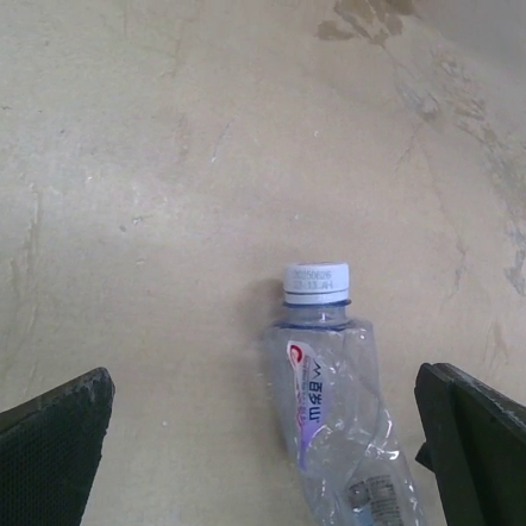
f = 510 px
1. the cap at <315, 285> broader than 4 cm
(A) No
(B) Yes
(A)
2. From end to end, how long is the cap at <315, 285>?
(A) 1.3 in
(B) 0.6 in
(A)
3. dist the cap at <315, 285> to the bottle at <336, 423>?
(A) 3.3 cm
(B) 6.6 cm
(B)
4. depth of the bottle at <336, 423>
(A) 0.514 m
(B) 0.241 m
(B)
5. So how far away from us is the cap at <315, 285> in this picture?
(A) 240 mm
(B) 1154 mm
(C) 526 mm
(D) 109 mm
(A)
